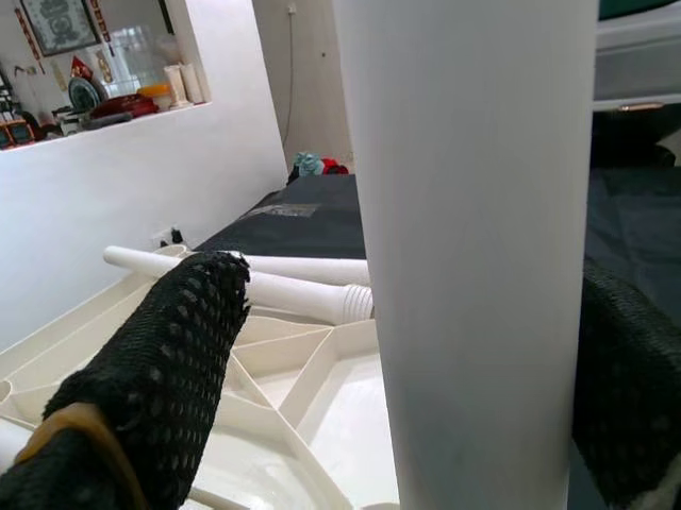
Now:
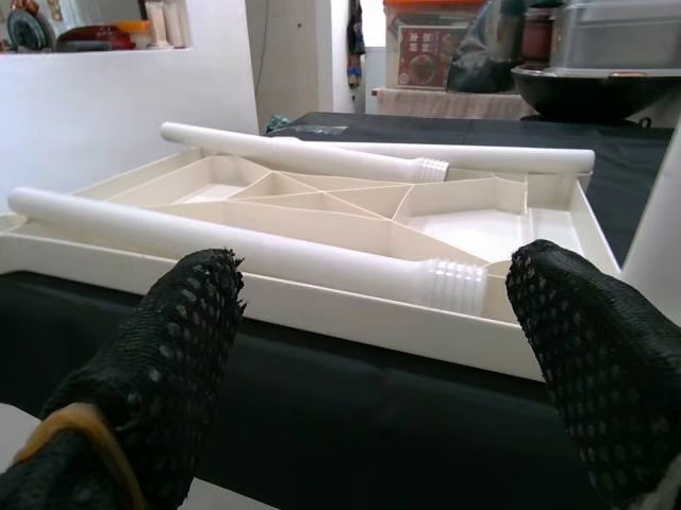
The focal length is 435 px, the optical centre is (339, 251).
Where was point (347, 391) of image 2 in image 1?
out of view
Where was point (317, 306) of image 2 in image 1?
out of view
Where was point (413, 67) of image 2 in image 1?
hidden
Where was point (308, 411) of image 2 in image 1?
out of view
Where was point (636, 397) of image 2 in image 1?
on the gripper
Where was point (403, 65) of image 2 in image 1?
hidden
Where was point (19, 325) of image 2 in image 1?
out of view
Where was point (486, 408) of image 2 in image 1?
out of view
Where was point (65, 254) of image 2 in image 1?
out of view
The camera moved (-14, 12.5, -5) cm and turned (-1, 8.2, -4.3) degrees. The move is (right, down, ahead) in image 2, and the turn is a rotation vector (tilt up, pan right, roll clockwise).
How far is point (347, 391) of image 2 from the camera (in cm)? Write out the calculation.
In image 1: out of view, so can't triangulate
Estimated depth ≈ 23.4 cm
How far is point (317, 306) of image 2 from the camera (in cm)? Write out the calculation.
In image 1: out of view, so can't triangulate
Estimated depth ≈ 25.0 cm
